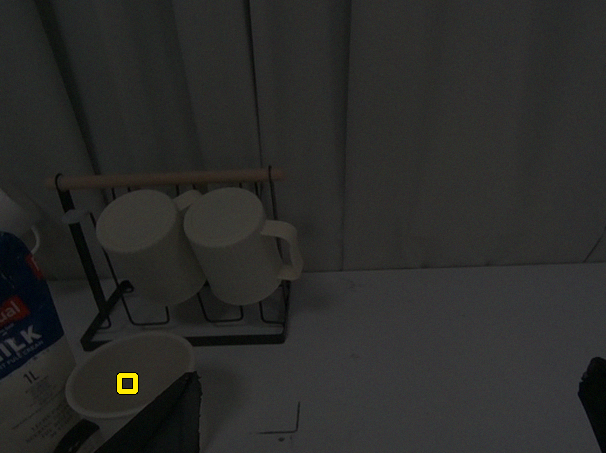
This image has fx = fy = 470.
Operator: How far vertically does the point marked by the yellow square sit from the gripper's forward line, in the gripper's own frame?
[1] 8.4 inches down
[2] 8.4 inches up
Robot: 1
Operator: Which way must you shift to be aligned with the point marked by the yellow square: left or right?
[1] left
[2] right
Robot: 1
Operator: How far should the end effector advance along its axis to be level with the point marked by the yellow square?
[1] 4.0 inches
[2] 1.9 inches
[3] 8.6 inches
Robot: 3
